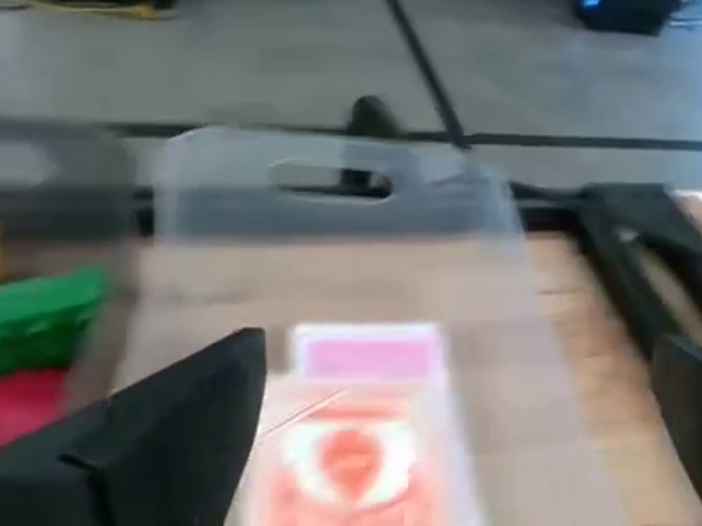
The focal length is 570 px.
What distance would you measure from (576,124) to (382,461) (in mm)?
2285

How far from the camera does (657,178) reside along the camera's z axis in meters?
1.99

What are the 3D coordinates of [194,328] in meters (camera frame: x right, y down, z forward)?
(-0.070, 0.030, 0.269)

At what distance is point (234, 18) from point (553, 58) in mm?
1465

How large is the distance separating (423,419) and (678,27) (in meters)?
3.77

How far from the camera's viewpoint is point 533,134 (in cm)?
210.9

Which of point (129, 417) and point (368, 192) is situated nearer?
point (129, 417)

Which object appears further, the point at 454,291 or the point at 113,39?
the point at 113,39

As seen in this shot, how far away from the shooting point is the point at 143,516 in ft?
0.23

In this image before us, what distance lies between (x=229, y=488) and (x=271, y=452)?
0.333 ft

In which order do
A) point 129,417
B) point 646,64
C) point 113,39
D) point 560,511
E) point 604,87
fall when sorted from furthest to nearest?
point 646,64 > point 604,87 > point 113,39 > point 560,511 > point 129,417

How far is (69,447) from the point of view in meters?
0.07

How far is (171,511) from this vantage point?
7.6cm

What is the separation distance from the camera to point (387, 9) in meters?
2.83

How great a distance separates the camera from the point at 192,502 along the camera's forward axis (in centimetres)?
8.2

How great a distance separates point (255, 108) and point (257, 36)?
576mm

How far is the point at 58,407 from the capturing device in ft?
0.65

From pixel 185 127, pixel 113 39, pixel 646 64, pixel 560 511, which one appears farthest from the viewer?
pixel 646 64

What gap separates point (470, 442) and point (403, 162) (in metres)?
0.14

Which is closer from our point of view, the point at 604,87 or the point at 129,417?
the point at 129,417

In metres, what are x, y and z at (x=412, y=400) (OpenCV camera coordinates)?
(0.025, 0.054, 0.223)

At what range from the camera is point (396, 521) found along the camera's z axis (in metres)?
0.18

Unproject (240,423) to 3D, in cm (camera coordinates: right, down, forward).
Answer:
(-1.8, 2.6, 9.6)
